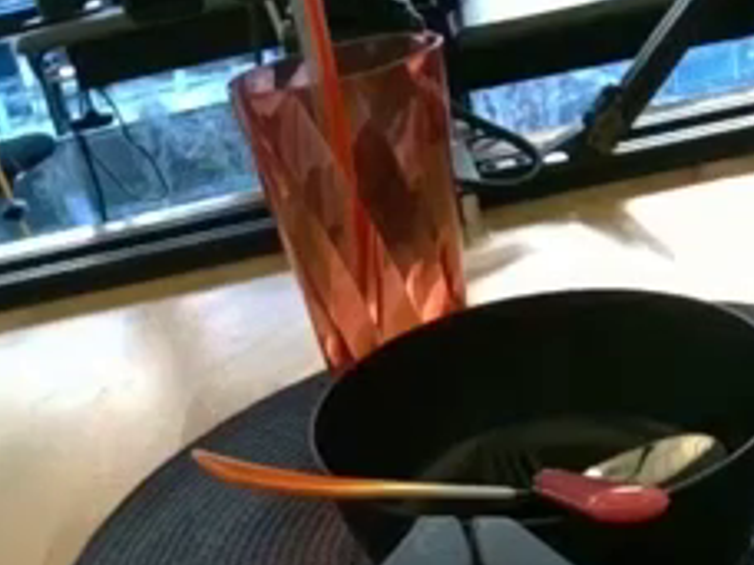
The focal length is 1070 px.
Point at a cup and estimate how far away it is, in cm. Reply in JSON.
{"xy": [368, 219], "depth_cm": 43.7}
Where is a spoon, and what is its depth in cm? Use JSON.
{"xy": [616, 497], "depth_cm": 29.3}
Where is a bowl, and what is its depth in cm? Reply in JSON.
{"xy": [530, 384], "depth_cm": 44.1}
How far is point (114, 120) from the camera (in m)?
1.205
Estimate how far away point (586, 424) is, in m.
0.434
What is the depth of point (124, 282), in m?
0.758
